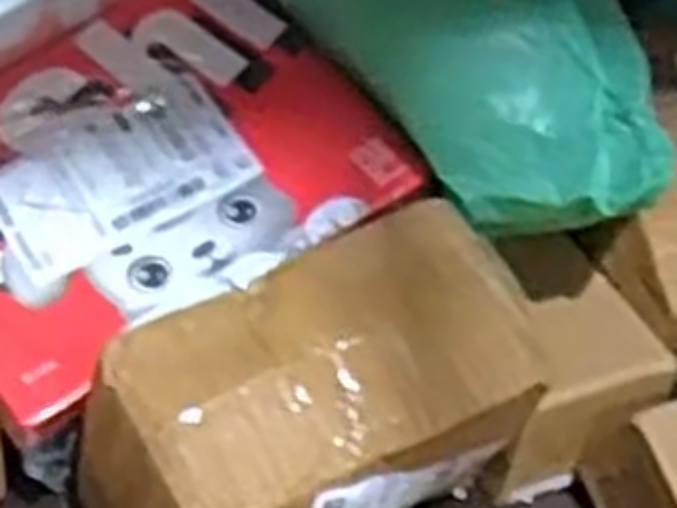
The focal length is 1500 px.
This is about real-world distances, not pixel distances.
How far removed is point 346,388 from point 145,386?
0.09 metres

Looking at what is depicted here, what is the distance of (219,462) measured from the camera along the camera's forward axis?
2.064ft

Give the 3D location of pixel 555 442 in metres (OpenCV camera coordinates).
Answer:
(0.109, 0.097, 0.790)

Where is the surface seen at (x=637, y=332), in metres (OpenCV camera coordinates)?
(0.149, 0.040, 0.790)

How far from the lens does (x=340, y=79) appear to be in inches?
30.91

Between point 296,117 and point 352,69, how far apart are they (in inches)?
1.47

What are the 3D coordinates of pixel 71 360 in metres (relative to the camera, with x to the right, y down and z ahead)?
(-0.126, 0.050, 0.703)

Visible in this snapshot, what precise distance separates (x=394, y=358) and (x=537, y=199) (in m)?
0.11

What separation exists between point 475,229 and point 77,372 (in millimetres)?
201

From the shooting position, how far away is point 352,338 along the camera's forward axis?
0.68m

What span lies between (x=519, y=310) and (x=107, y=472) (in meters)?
0.20

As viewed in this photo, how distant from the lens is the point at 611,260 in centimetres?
82.3

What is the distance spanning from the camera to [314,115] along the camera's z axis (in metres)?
0.77

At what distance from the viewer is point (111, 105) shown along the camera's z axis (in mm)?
782

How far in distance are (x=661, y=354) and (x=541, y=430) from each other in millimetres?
69

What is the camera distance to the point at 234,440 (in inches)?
24.95

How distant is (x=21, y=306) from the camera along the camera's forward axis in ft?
2.35

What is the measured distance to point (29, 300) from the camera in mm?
720
